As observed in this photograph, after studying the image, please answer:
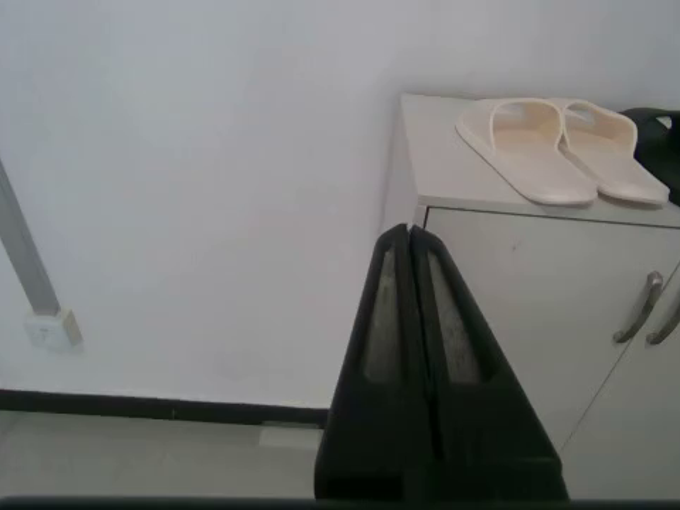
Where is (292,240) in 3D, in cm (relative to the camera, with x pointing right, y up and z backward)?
(-6.3, 2.0, -62.3)

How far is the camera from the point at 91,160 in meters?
0.569

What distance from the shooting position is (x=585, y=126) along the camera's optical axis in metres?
0.395

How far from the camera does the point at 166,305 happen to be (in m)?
0.691

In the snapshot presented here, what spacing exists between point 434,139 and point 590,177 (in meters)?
0.132

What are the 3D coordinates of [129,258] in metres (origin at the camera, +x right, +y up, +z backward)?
(-0.288, -0.005, -0.646)

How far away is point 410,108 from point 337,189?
5.86 inches

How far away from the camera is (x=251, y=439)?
81.7 centimetres

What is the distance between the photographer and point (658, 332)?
391 millimetres

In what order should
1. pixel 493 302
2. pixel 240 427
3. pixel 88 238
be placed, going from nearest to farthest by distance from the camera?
1. pixel 493 302
2. pixel 88 238
3. pixel 240 427

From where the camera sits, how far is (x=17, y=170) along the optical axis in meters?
0.579

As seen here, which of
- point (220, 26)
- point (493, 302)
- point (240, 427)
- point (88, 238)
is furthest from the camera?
point (240, 427)

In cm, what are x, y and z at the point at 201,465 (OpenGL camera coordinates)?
(-23.3, -35.7, -78.4)

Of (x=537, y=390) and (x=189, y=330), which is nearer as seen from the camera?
(x=537, y=390)

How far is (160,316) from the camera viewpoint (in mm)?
704

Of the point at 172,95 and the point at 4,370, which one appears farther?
the point at 4,370

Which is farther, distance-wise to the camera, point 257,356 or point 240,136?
point 257,356

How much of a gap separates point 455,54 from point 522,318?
300 mm

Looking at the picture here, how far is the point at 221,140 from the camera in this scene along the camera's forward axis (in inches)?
21.73

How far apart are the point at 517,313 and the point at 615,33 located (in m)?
0.348

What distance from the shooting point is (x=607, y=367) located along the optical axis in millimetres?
425

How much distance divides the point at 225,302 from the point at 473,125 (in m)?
0.450

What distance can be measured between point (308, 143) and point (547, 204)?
30.9cm
